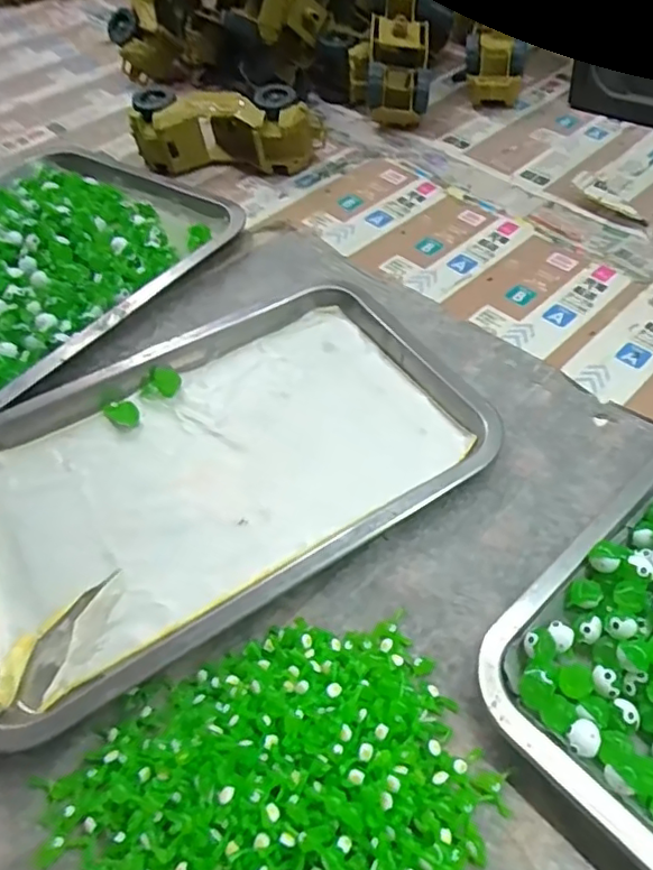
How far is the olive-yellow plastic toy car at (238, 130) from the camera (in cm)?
61.8
